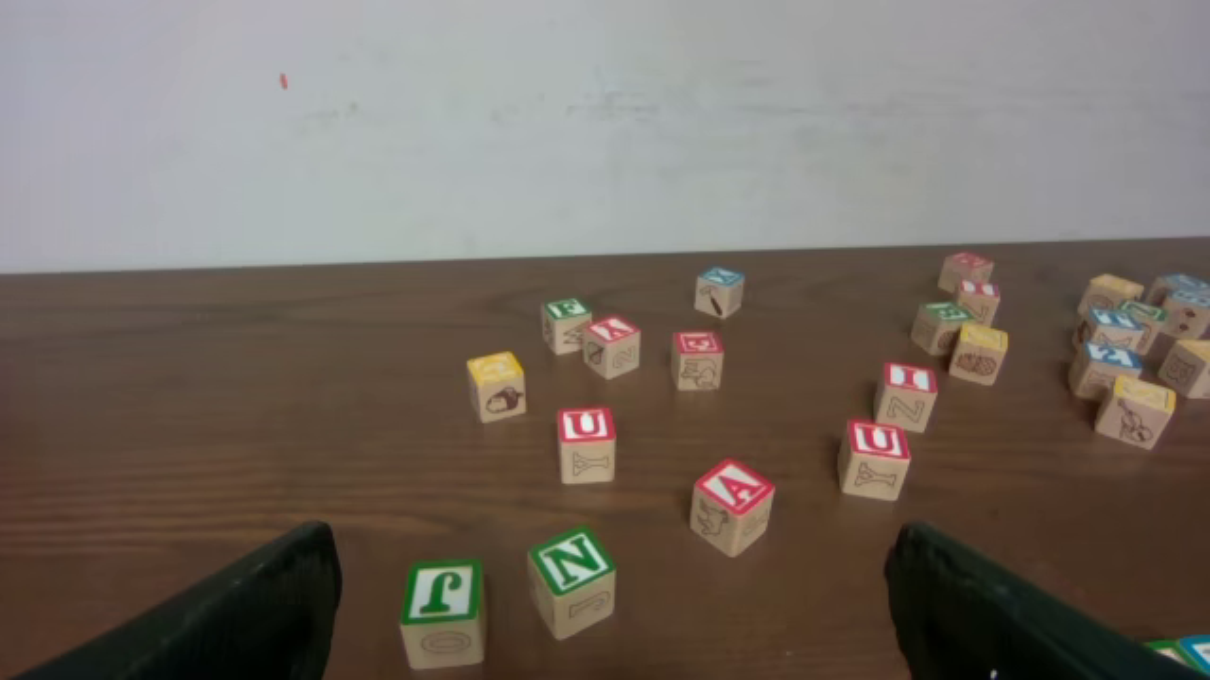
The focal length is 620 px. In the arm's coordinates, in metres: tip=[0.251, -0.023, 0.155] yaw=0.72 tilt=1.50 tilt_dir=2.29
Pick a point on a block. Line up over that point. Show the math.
Block: pixel (730, 505)
Spot straight below the gripper: below the image
Error right in the image ≈ 0.063 m
Error up in the image ≈ 0.151 m
Image right, in the arm's axes = (cos(yaw), sin(yaw)) = (cos(0.72), sin(0.72)) = (0.752, 0.659)
Image up, in the arm's axes = (-sin(yaw), cos(yaw)) = (-0.659, 0.752)
Move = error right * image right + error up * image up = 0.063 * (0.752, 0.659) + 0.151 * (-0.659, 0.752) = (-0.052, 0.155) m
New position = tip + move = (0.251, -0.023) + (-0.052, 0.155) = (0.199, 0.132) m
Distance to move = sqrt((-0.052)^2 + 0.155^2) = 0.163 m
Lined up before moving (within 0.02 m)? 0.163 >= 0.02, so no
